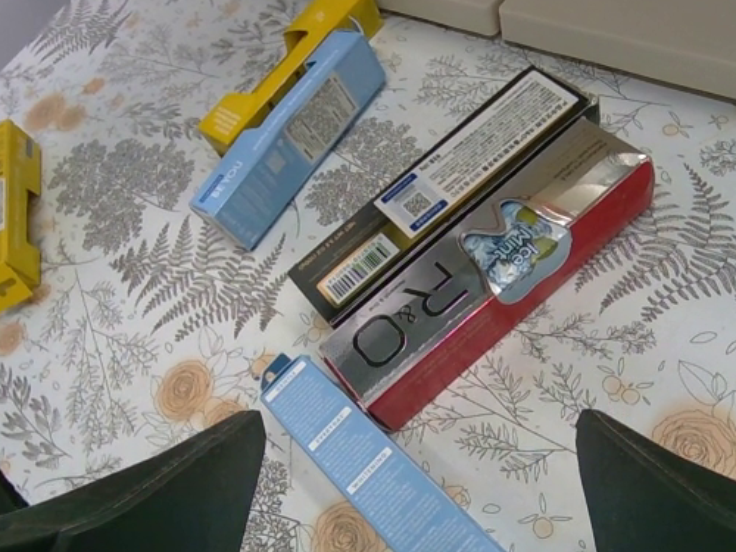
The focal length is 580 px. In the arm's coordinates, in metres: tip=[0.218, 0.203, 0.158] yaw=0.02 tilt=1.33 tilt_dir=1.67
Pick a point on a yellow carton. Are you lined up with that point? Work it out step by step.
Yellow carton: at (2, 261)
Going straight down, the gripper lands at: (509, 517)
Error right in the image ~ -0.343 m
Error up in the image ~ 0.184 m
Image right, in the arm's axes = (cos(yaw), sin(yaw)) = (cos(0.02), sin(0.02)) = (1.000, 0.020)
Image up, in the arm's axes = (-sin(yaw), cos(yaw)) = (-0.020, 1.000)
Move = error right * image right + error up * image up = -0.343 * (1.000, 0.020) + 0.184 * (-0.020, 1.000) = (-0.347, 0.177) m
Target = tip + move = (0.218, 0.203) + (-0.347, 0.177) = (-0.129, 0.380) m
Distance to move = sqrt((-0.347)**2 + 0.177**2) = 0.390 m
Lined up (within 0.02 m)? 0.390 >= 0.02, so no
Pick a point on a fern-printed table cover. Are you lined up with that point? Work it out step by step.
Fern-printed table cover: at (735, 309)
Going straight down, the gripper lands at: (509, 517)
Error right in the image ~ 0.117 m
Error up in the image ~ 0.093 m
Image right, in the arm's axes = (cos(yaw), sin(yaw)) = (cos(0.02), sin(0.02)) = (1.000, 0.020)
Image up, in the arm's axes = (-sin(yaw), cos(yaw)) = (-0.020, 1.000)
Move = error right * image right + error up * image up = 0.117 * (1.000, 0.020) + 0.093 * (-0.020, 1.000) = (0.115, 0.095) m
Target = tip + move = (0.218, 0.203) + (0.115, 0.095) = (0.333, 0.298) m
Distance to move = sqrt(0.115**2 + 0.095**2) = 0.149 m
Lined up (within 0.02 m)? 0.149 >= 0.02, so no
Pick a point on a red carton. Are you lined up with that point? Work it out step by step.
Red carton: at (532, 231)
Going straight down, the gripper lands at: (509, 517)
Error right in the image ~ 0.027 m
Error up in the image ~ 0.127 m
Image right, in the arm's axes = (cos(yaw), sin(yaw)) = (cos(0.02), sin(0.02)) = (1.000, 0.020)
Image up, in the arm's axes = (-sin(yaw), cos(yaw)) = (-0.020, 1.000)
Move = error right * image right + error up * image up = 0.027 * (1.000, 0.020) + 0.127 * (-0.020, 1.000) = (0.024, 0.128) m
Target = tip + move = (0.218, 0.203) + (0.024, 0.128) = (0.242, 0.331) m
Distance to move = sqrt(0.024**2 + 0.128**2) = 0.130 m
Lined up (within 0.02 m)? 0.130 >= 0.02, so no
